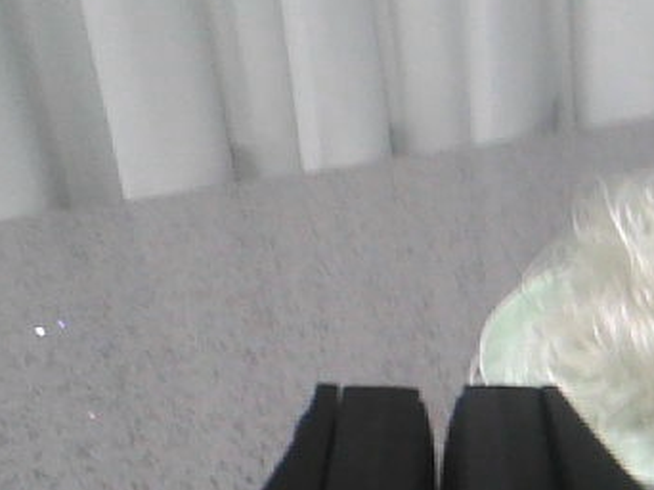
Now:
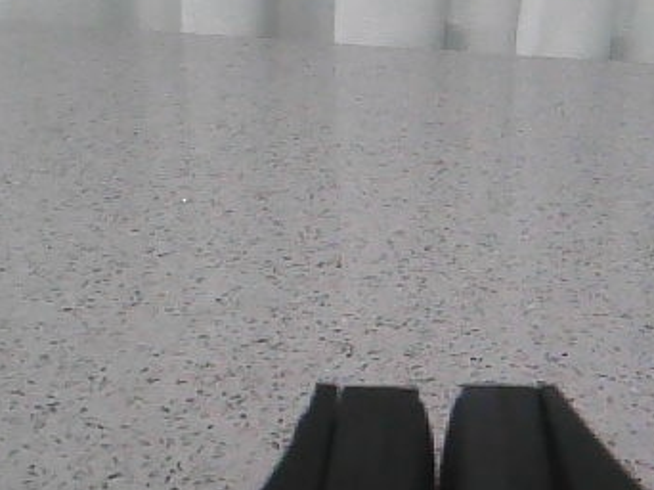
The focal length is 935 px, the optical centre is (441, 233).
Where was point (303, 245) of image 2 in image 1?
out of view
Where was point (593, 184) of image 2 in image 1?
[386, 342]
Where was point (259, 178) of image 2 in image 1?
[70, 423]
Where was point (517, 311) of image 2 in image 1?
out of view
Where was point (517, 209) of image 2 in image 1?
hidden
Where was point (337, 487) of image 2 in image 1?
on the gripper
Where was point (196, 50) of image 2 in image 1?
out of view
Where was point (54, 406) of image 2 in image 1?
out of view
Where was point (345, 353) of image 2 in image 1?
out of view
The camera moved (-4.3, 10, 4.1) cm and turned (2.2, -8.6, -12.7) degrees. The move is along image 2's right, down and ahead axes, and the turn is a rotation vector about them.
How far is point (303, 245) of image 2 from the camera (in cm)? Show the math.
In image 1: out of view, so can't triangulate
Estimated depth ≈ 36.9 cm
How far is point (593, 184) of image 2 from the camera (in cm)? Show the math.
In image 1: (386, 342)
Lens distortion: small
With the camera's turn undone = (386, 342) rotated by (-2.2, 8.6, 12.7) degrees = (499, 379)
Shift in y = 379 - 184 = 195 px
Pixels from centre = 379 - 233 = 146 px
Depth = (focal length * move down - pixels from centre * move ahead) / shift = (935 * 10 - 146 * 4.1) / 195 = (9350 - 598.6) / 195 = 8751.4 / 195 = 44.9 cm
